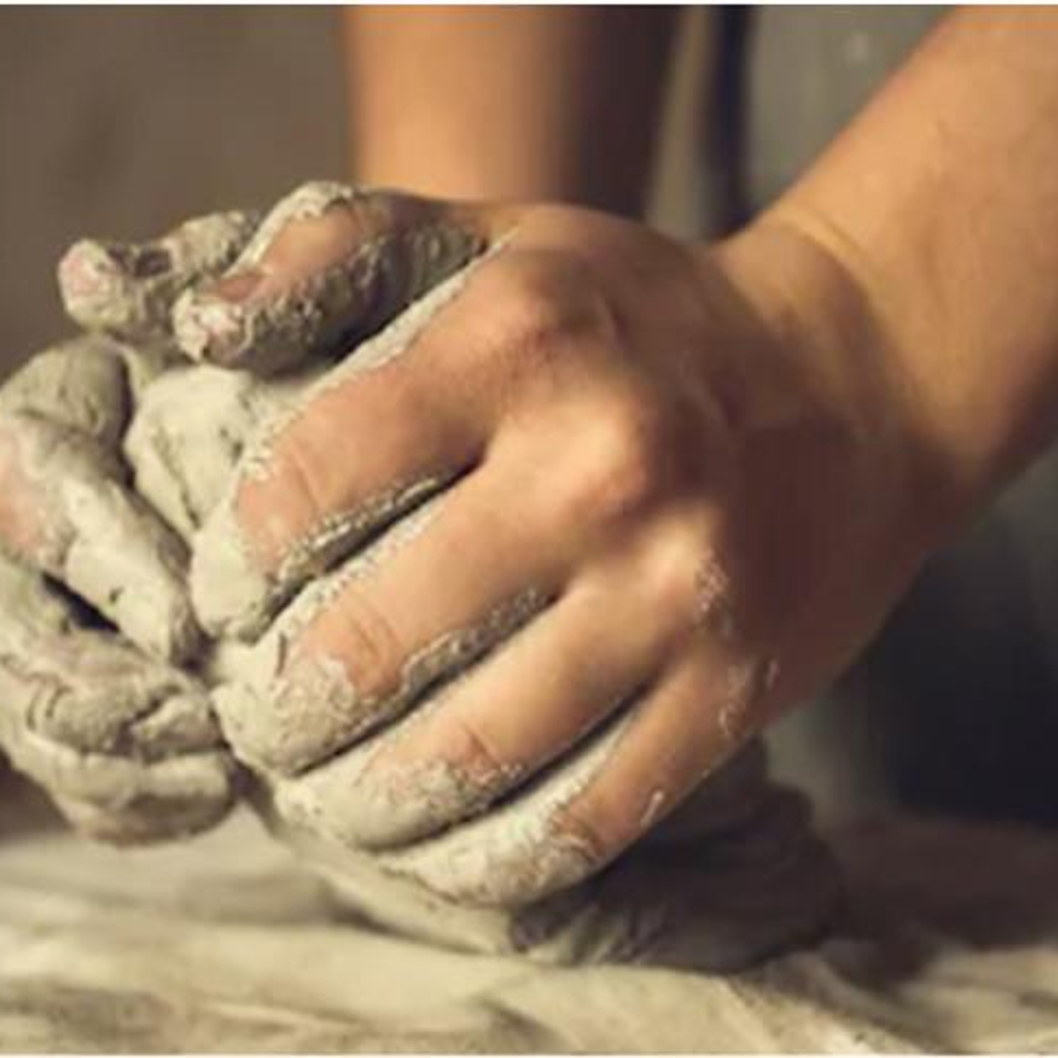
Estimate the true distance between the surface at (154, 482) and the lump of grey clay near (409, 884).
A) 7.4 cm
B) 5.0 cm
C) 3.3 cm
A)
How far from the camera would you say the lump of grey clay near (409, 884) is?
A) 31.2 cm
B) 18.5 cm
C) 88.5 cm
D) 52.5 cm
D)
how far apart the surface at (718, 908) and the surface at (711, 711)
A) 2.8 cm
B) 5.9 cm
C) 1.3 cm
B)
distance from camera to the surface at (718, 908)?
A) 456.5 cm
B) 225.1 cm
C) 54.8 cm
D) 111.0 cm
C)
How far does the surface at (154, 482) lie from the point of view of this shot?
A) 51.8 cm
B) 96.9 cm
A)
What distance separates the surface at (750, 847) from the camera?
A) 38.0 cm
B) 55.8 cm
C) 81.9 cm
B)
